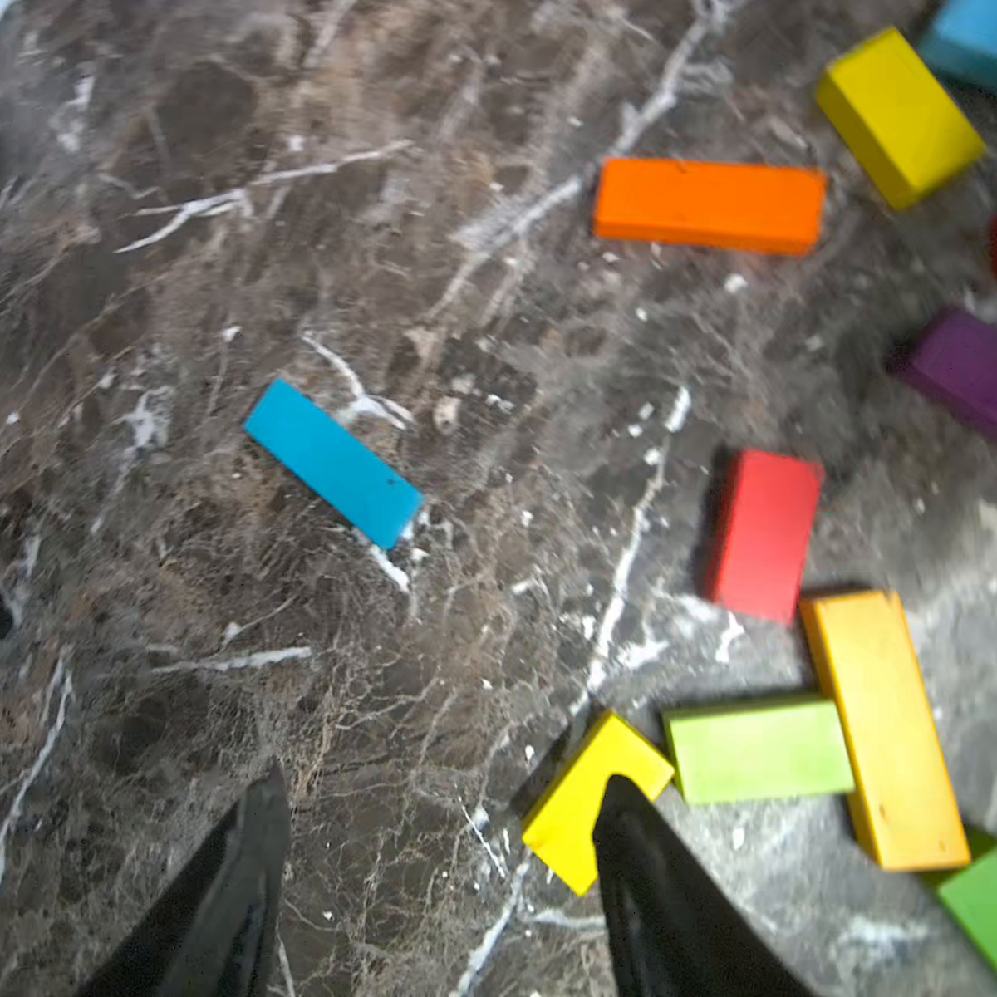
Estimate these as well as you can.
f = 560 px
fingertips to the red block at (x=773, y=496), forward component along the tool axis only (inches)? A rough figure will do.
About 5 inches.
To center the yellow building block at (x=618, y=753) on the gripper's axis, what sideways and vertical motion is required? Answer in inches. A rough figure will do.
Right: 3 inches; down: 4 inches.
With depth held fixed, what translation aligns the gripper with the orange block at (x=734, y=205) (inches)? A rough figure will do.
Right: 5 inches; up: 3 inches.
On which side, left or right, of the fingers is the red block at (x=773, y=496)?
Right.
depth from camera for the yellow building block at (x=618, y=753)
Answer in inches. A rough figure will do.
About 9 inches.
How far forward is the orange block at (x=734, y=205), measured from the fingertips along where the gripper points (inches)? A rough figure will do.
About 8 inches.
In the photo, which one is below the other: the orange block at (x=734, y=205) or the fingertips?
The fingertips.
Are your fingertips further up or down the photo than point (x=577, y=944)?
Up.
